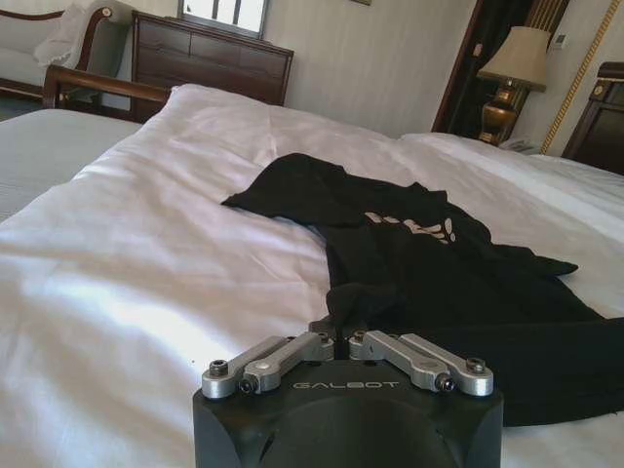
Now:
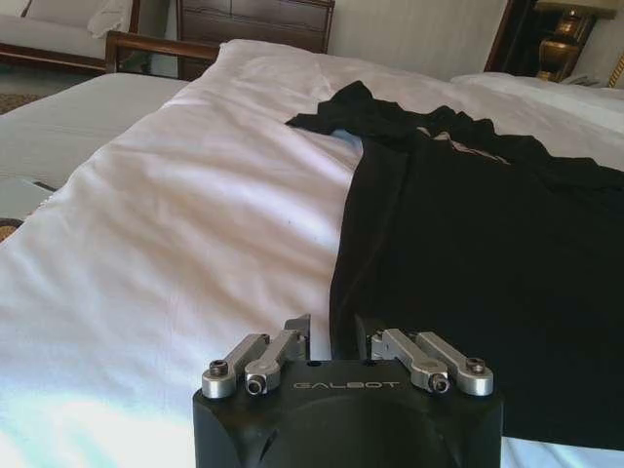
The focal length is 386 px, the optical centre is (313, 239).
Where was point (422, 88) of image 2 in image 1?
[372, 150]
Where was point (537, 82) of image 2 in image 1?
[481, 147]
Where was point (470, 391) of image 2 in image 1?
on the gripper
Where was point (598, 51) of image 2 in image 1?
[531, 119]
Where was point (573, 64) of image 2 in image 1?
[511, 128]
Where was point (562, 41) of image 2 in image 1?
[501, 107]
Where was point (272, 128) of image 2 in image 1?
[202, 211]
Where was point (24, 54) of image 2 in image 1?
out of view
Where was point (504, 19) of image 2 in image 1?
[451, 81]
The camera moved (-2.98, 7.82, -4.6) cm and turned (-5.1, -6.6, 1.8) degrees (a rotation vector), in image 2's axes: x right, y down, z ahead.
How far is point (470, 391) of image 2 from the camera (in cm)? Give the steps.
Match in image 1: it moves with the camera, so can't triangulate
Estimated depth ≈ 12.0 cm
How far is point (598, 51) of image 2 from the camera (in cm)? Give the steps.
Match in image 1: (531, 119)
Lens distortion: small
Corrected for the turn = (531, 119) rotated by (5.1, 6.6, -1.8) degrees = (598, 60)
Parallax in y = 60 − 51 = 9 px, too small to triangulate
Estimated depth ≈ 231.5 cm
